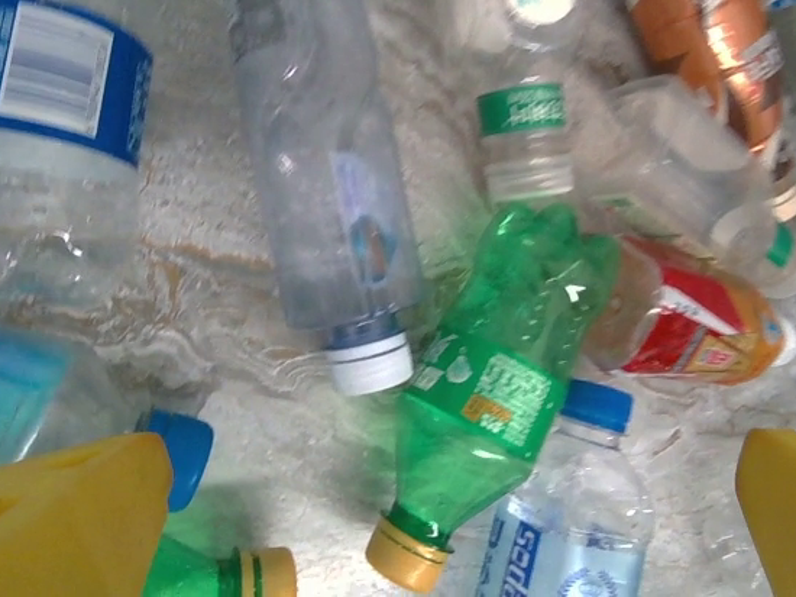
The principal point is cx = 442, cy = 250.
What would the camera-frame (x right, y down, z forward) coordinates of the blue Pepsi label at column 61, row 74 be, in inches, if you shifted the origin to the gripper's fingertips?
=> [-4.4, -3.4, 2.7]
State the position of the green bottle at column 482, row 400 relative to the fingertips of the gripper as x, y, z values in inches, with the camera axes being x right, y down, z forward.
=> [0.5, 0.8, 4.6]
